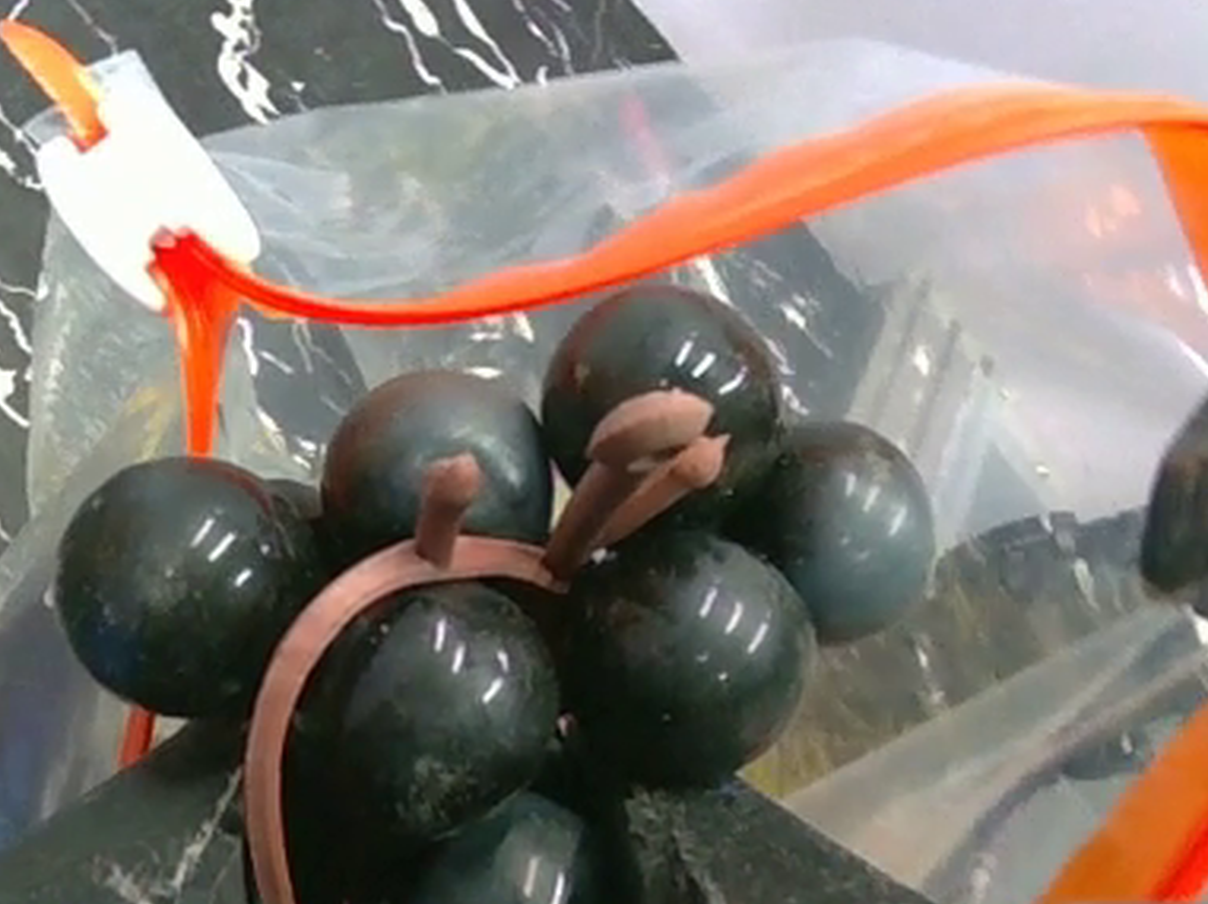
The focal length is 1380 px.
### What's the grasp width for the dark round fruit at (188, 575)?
Looks like 1.9 centimetres.

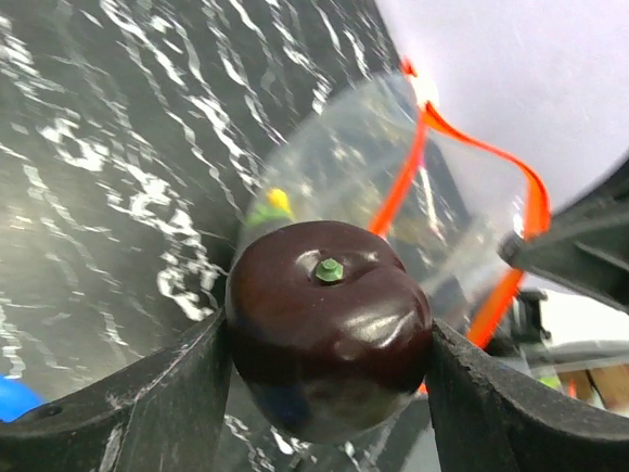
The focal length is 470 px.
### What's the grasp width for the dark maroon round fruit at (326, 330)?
Looks like 5.3 centimetres.

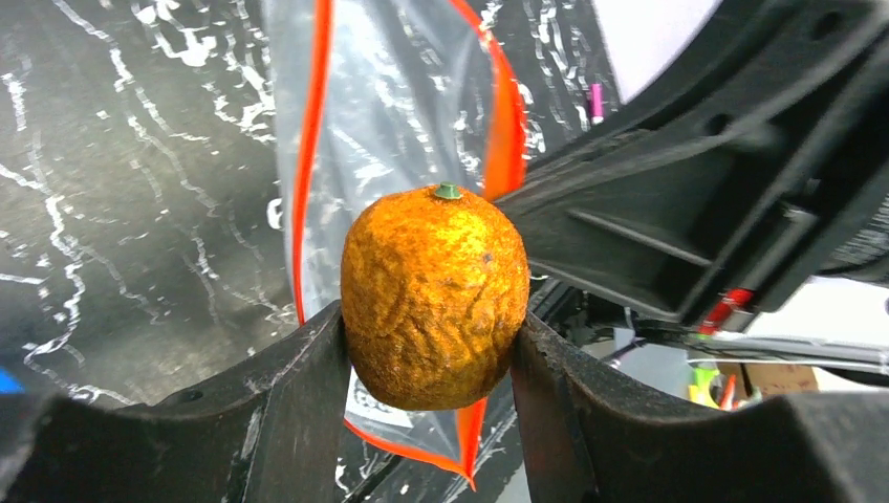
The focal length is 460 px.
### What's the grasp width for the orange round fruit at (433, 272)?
Looks like 4.9 centimetres.

